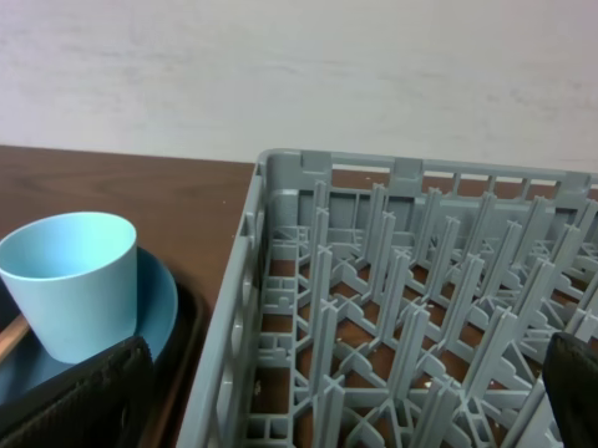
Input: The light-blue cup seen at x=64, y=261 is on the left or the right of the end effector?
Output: left
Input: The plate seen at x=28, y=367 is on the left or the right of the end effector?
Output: left
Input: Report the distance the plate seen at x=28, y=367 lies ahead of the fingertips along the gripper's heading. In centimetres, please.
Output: 12.7 centimetres
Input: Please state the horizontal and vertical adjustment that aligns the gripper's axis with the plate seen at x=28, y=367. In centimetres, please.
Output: left 20.6 centimetres; down 12.6 centimetres
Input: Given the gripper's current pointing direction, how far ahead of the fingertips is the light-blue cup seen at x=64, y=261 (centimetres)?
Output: 16.8 centimetres
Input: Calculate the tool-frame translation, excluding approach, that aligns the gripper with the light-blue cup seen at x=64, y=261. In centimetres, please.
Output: left 19.2 centimetres; down 6.9 centimetres
